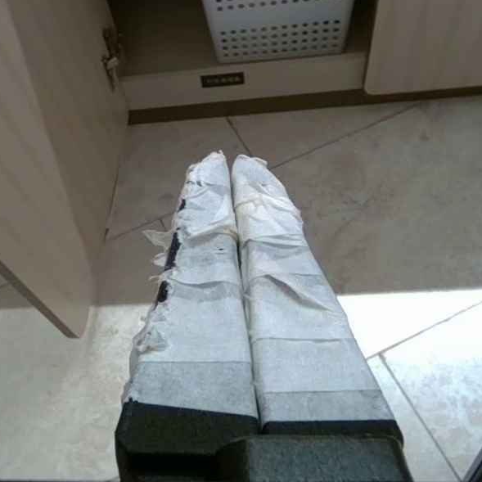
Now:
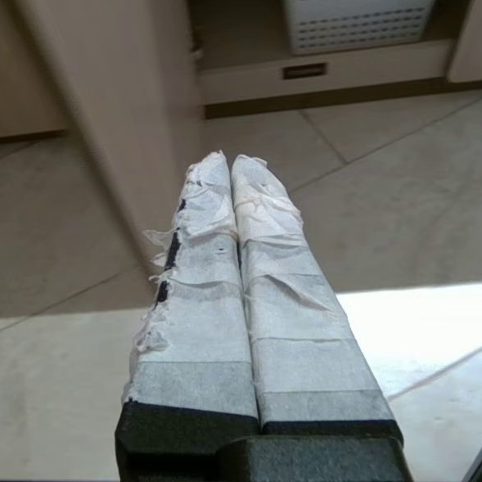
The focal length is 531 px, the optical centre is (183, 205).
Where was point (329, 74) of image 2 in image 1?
[246, 84]
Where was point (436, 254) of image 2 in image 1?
[336, 264]
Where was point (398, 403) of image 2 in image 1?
hidden
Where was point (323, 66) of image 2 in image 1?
[241, 76]
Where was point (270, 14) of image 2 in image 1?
[201, 22]
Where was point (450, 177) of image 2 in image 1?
[360, 188]
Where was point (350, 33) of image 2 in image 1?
[271, 43]
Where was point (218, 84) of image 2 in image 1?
[141, 90]
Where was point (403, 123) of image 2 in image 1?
[323, 134]
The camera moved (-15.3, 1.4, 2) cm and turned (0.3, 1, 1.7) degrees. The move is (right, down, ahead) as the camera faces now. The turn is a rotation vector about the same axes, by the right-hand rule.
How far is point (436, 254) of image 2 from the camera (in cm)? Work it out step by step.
In image 1: (336, 264)
Lens distortion: small
With the camera's turn undone = (336, 264) rotated by (-0.3, -1, -1.7) degrees = (328, 262)
Parallax in x = 328 - 436 = -108 px
Pixels from centre = 328 - 183 = 145 px
Depth = (focal length × move right - pixels from centre × move ahead) / parallax = (531 × (-15.3) - 145 × 2) / (-108) = (-8124.3 - 290) / (-108) = -8414.3 / (-108) = 77.9 cm
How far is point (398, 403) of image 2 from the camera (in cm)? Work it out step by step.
In image 1: hidden, so can't triangulate
Estimated depth ≈ 66.5 cm
